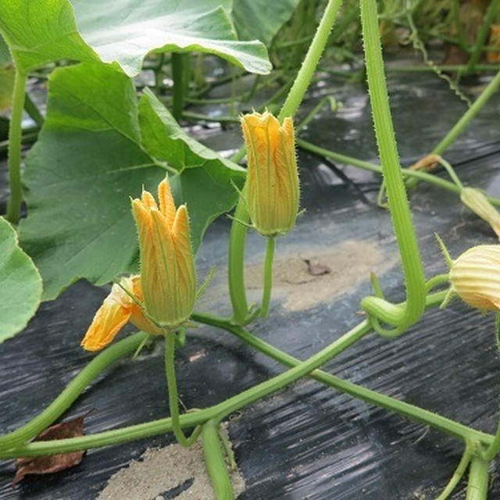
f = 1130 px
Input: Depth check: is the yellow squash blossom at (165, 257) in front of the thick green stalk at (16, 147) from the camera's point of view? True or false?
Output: True.
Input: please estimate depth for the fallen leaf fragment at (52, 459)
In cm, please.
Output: 76.1 centimeters.
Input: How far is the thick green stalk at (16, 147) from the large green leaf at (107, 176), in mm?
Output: 95 millimeters.
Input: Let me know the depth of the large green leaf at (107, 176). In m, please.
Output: 0.907 meters.
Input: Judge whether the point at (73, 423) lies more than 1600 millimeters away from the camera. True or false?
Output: False.
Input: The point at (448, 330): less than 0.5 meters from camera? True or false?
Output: False.
